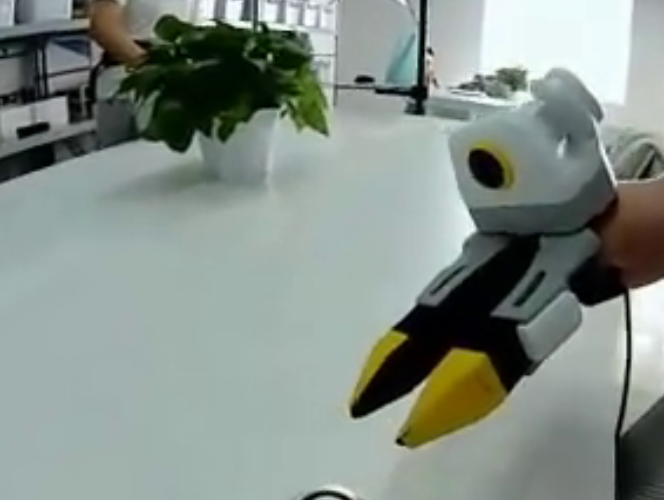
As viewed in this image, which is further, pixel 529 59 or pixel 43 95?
pixel 529 59

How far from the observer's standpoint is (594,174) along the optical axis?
0.718ft

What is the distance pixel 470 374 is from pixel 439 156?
987 millimetres

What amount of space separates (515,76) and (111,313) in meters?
4.103

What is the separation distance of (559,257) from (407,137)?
115.3cm

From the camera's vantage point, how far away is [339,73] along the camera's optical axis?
554.0 centimetres

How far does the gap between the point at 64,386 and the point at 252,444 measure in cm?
16.5

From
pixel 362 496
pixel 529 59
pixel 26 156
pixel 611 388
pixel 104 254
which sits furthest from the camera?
pixel 529 59

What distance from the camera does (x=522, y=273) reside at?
0.254m

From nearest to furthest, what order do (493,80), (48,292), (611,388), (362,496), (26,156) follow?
(362,496) < (611,388) < (48,292) < (26,156) < (493,80)

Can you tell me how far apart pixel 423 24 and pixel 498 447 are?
207.2cm

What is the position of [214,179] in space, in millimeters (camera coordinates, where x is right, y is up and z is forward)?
(-210, 130, 876)

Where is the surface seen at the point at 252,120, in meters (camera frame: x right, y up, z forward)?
(-0.136, 0.223, 0.827)

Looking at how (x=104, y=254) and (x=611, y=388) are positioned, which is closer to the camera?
(x=611, y=388)

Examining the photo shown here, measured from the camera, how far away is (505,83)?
3.841m

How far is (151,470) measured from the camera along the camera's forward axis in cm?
26.1

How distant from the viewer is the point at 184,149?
32.43 inches

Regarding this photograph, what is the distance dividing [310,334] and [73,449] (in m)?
0.210

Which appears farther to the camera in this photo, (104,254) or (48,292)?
(104,254)

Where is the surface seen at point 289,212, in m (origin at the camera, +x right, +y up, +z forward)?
(-0.060, 0.054, 0.705)

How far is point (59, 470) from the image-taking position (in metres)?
0.254

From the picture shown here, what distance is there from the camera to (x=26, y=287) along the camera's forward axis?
1.608 feet

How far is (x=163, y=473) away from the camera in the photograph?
0.855 ft
